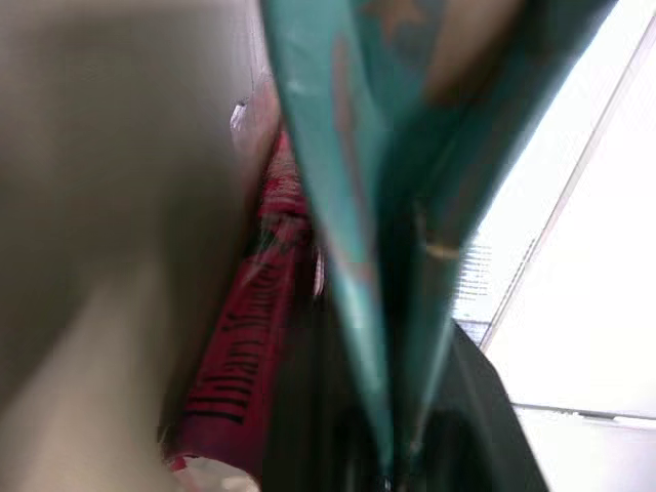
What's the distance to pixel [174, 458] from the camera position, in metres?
0.087 metres.
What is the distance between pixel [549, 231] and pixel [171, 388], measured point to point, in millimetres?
872 millimetres.
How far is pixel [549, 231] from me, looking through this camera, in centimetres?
81.4 centimetres.
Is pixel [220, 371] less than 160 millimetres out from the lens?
Yes.
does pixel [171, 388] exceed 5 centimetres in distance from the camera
Yes.
